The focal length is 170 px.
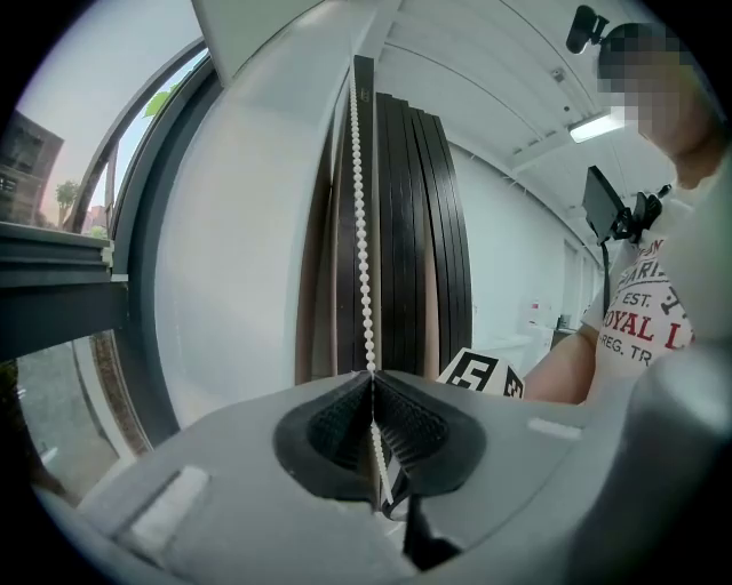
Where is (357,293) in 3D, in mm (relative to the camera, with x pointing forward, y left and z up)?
(296, 17, -6)

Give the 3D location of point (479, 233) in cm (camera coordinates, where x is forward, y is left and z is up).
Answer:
(151.4, -113.2, 56.2)

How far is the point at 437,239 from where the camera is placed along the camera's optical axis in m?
0.45

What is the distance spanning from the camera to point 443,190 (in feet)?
1.47

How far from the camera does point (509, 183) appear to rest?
1.64 m

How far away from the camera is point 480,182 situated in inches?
60.04

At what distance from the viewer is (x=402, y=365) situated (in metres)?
0.44

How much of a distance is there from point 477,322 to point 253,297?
181.2cm

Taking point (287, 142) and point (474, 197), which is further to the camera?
point (474, 197)

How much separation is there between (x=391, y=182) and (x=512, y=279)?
6.667 feet

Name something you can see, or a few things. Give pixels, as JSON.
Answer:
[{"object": "thin white bead chain", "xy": [360, 206]}]

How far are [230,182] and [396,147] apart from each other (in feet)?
1.39

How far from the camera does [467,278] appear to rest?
0.48 m

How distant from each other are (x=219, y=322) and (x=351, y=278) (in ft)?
0.74

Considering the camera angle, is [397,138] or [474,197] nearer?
[397,138]

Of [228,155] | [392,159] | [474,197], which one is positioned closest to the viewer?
[228,155]

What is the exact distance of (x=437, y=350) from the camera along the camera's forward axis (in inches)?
18.36

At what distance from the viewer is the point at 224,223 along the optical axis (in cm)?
20.8
